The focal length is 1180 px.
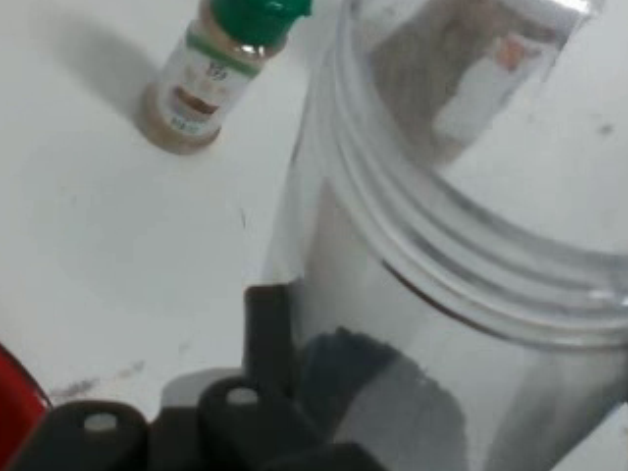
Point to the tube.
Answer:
(554, 177)

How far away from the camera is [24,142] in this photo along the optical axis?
474 mm

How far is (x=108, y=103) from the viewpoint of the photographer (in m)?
0.504

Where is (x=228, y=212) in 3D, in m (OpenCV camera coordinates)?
(-0.036, -0.010, 0.505)

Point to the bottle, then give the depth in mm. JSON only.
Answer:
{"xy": [224, 48], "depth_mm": 453}

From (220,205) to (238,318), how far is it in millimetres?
54

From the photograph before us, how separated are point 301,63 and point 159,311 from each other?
16.4 cm

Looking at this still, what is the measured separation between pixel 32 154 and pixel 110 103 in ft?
0.155

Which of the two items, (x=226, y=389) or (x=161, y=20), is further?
(x=161, y=20)

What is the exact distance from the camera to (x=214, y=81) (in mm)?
468

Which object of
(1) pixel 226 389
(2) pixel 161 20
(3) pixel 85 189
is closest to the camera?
(1) pixel 226 389

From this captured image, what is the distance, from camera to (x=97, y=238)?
468 millimetres

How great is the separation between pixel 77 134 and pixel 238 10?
0.314 feet

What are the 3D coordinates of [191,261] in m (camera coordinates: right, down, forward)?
(-0.050, 0.011, 0.484)

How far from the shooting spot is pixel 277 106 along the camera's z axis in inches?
21.63

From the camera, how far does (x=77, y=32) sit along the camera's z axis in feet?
1.692

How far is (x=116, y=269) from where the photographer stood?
1.528 feet

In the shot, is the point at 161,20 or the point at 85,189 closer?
the point at 85,189

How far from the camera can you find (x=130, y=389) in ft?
1.451
